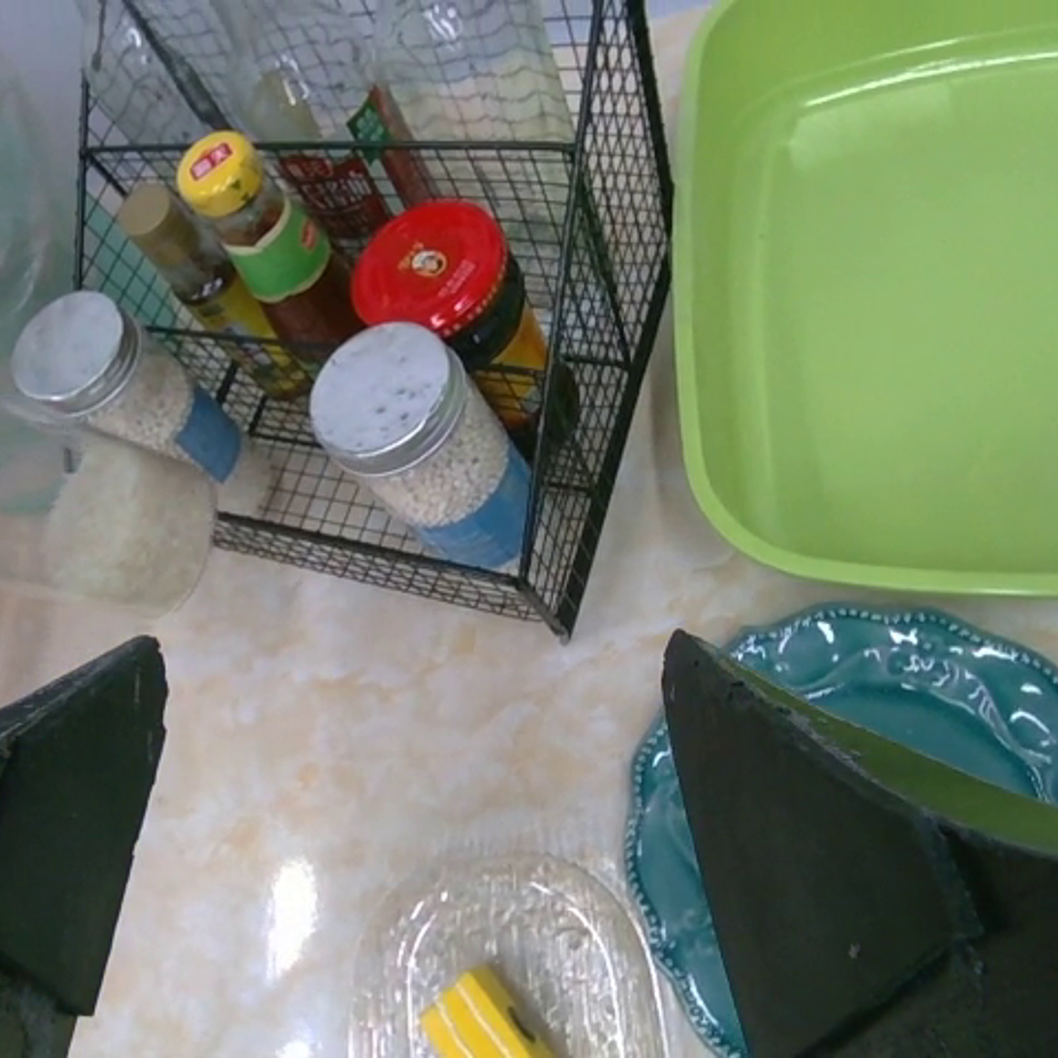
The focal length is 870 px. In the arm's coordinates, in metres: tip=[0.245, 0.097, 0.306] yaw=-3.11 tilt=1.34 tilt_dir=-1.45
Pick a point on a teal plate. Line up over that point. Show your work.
Teal plate: at (964, 695)
Where the gripper would land: (645, 833)
Gap right in the image ≈ 0.138 m
Gap up in the image ≈ 0.050 m
Image right, in the arm's axes = (cos(yaw), sin(yaw)) = (cos(-3.11), sin(-3.11)) = (-1.000, -0.032)
Image up, in the arm's axes = (-sin(yaw), cos(yaw)) = (0.032, -1.000)
Move = gap right × image right + gap up × image up = 0.138 × (-1.000, -0.032) + 0.050 × (0.032, -1.000) = (-0.136, -0.054) m
Target = tip + move = (0.245, 0.097) + (-0.136, -0.054) = (0.109, 0.043) m
Length of the move = √((-0.136)² + (-0.054)²) = 0.146 m
Lined up already (within 0.02 m)? 0.146 ≥ 0.02, so no
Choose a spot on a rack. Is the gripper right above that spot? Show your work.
Rack: at (583, 208)
Where the gripper would land: (645, 833)
Gap right in the image ≈ 0.020 m (as if seen from straight overhead; perspective puts the point's pixel left of the landing spot)
Gap up in the image ≈ 0.217 m
Image right, in the arm's axes = (cos(yaw), sin(yaw)) = (cos(-3.11), sin(-3.11)) = (-1.000, -0.032)
Image up, in the arm's axes = (-sin(yaw), cos(yaw)) = (0.032, -1.000)
Move = gap right × image right + gap up × image up = 0.020 × (-1.000, -0.032) + 0.217 × (0.032, -1.000) = (-0.013, -0.218) m
Target = tip + move = (0.245, 0.097) + (-0.013, -0.218) = (0.232, -0.121) m
Length of the move = √((-0.013)² + (-0.218)²) = 0.218 m
Lined up (within 0.02 m)? 0.218 ≥ 0.02, so no
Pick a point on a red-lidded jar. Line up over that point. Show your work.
Red-lidded jar: at (435, 270)
Where the gripper would land: (645, 833)
Gap right in the image ≈ -0.039 m
Gap up in the image ≈ 0.197 m
Image right, in the arm's axes = (cos(yaw), sin(yaw)) = (cos(-3.11), sin(-3.11)) = (-1.000, -0.032)
Image up, in the arm's axes = (-sin(yaw), cos(yaw)) = (0.032, -1.000)
Move = gap right × image right + gap up × image up = -0.039 × (-1.000, -0.032) + 0.197 × (0.032, -1.000) = (0.045, -0.196) m
Target = tip + move = (0.245, 0.097) + (0.045, -0.196) = (0.290, -0.099) m
Length of the move = √(0.045² + (-0.196)²) = 0.201 m
Lined up already (within 0.02 m)? 0.201 ≥ 0.02, so no
